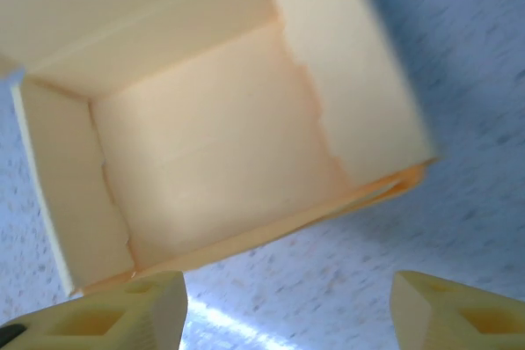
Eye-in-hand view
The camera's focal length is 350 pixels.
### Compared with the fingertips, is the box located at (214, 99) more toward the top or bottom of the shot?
top

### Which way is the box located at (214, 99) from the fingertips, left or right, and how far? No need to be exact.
38mm left

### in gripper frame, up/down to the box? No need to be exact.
20mm up

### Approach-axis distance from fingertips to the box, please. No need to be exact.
109mm

